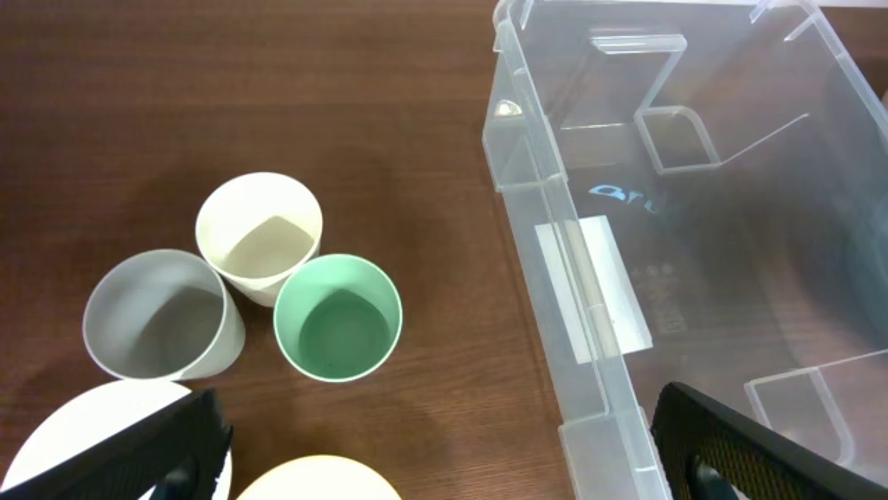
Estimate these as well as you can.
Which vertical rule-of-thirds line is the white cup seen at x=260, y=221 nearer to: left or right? Left.
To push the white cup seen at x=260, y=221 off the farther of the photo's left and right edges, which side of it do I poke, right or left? Left.
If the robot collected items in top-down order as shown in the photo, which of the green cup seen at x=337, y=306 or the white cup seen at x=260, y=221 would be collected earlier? The white cup.
